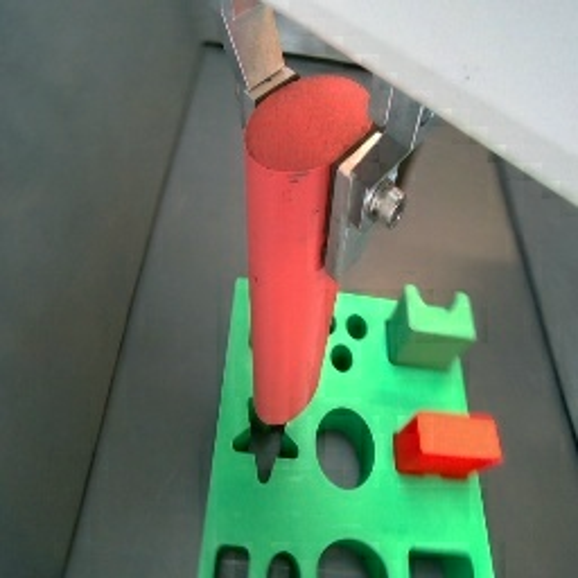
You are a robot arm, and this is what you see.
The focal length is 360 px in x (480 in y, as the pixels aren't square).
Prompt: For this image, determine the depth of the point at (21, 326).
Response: 11.8 in.

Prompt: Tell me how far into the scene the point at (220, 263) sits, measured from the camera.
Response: 17.1 in.

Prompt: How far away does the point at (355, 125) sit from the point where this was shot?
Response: 5.0 in.

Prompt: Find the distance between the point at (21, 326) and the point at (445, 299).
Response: 17.8 in.

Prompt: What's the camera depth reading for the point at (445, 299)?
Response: 17.4 in.

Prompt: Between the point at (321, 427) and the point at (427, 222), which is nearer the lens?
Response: The point at (321, 427).

